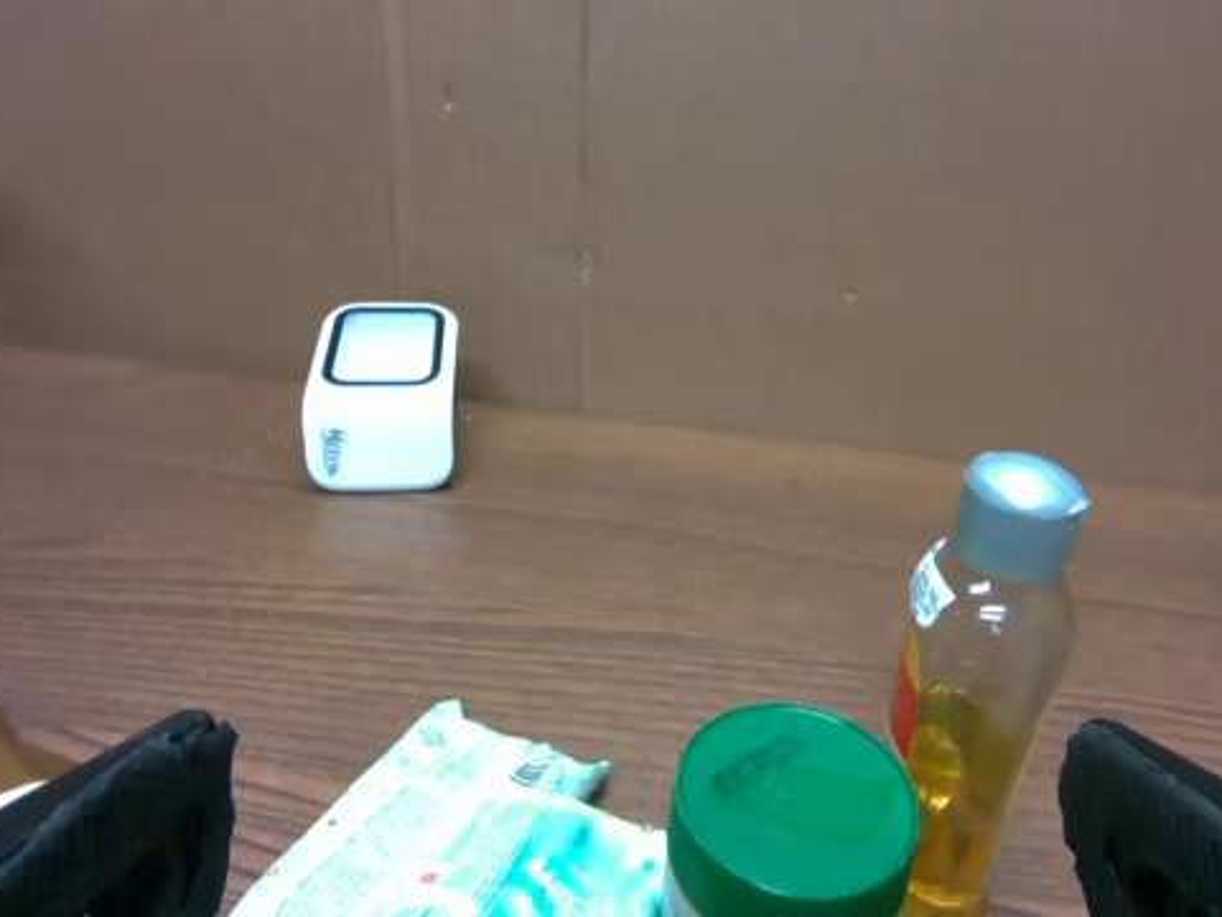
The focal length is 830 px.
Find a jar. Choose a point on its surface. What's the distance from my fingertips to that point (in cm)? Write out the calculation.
Where the fingertips would meet: pixel (665, 758), depth ≈ 9.5 cm
Jar: pixel (790, 813), depth ≈ 20.7 cm
Ahead = object depth - fingertip depth = 20.7 - 9.5 = 11.2 cm
Right of the fingertips ≈ 3.1 cm
Down from the fingertips ≈ 5.5 cm
Distance = sqrt(ahead^2 + right^2 + down^2) = sqrt(11.2^2 + 3.1^2 + 5.5^2) = 12.9 cm
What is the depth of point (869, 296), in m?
0.574
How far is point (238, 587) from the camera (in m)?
0.422
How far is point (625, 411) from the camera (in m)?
0.645
